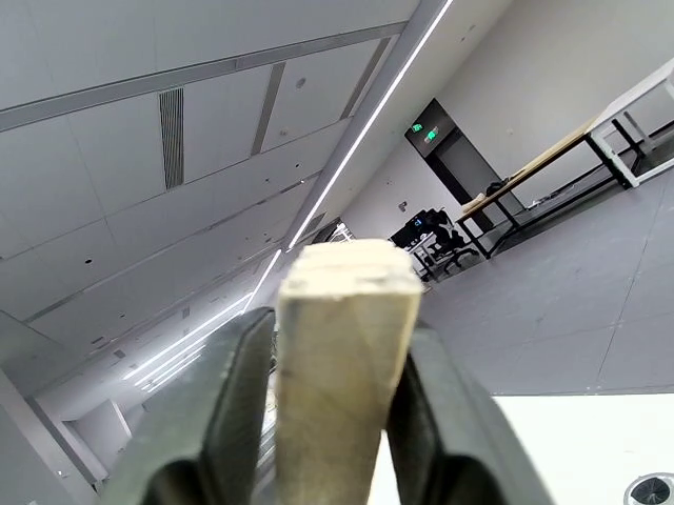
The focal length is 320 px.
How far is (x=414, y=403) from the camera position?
0.063 meters

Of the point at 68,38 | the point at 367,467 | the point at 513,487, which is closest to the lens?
the point at 513,487

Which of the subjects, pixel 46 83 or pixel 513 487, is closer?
pixel 513 487

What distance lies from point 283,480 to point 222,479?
2.2 cm

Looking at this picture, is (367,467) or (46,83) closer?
(367,467)

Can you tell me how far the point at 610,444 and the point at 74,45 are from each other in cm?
210.6

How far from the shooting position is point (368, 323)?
0.065 metres

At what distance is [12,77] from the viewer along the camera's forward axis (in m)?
1.292

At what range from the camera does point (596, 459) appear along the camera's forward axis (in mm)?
321

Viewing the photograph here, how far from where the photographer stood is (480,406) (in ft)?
0.202

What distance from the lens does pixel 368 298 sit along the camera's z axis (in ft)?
0.208

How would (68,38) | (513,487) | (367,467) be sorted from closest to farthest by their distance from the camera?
(513,487), (367,467), (68,38)

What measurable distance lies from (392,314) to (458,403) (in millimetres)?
21

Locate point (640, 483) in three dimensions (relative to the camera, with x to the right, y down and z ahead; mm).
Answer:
(269, 183, 271)

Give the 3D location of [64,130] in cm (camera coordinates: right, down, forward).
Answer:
(-138.3, -74.1, 163.1)

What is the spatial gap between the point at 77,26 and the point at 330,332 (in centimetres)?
196.5

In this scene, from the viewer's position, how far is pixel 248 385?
73 mm

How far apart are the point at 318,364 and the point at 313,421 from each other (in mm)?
15

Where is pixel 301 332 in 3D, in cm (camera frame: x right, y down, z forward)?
(-0.7, 1.2, 6.6)

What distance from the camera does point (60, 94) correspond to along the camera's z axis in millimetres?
1476

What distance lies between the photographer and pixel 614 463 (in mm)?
304

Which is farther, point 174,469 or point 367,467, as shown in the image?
point 367,467
